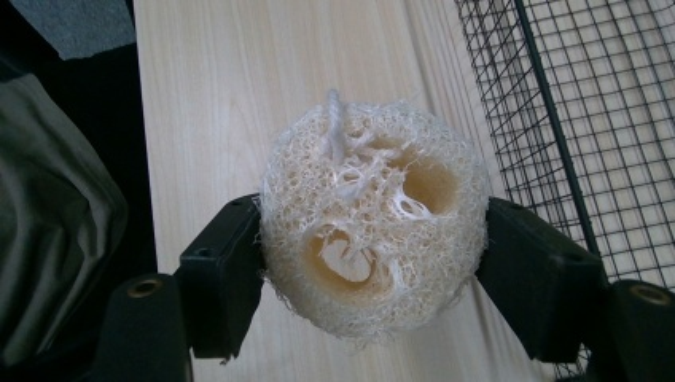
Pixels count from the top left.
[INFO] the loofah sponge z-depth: 7.0 centimetres
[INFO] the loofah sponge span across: 5.0 centimetres
